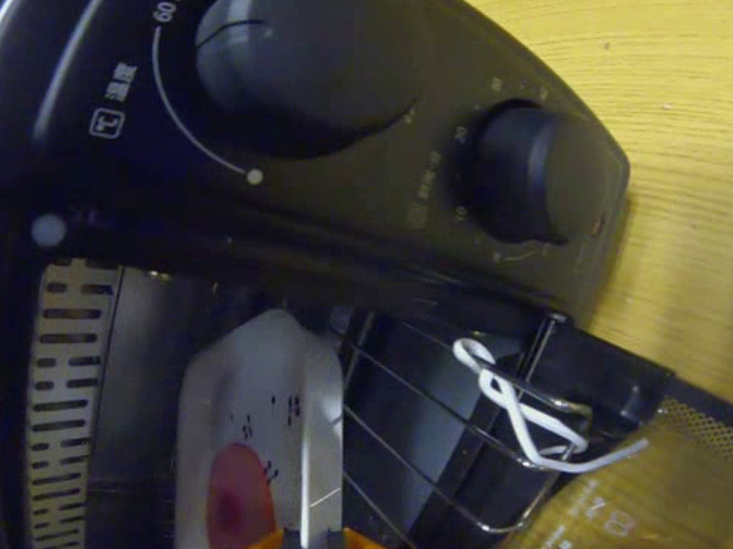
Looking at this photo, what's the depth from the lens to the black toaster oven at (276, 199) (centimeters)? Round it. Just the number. 8
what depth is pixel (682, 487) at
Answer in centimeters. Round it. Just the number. 13
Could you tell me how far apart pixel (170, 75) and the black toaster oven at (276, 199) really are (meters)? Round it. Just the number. 0.03
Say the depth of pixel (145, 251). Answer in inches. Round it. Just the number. 3
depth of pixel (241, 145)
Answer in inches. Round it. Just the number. 3
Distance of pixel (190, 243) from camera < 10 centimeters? yes
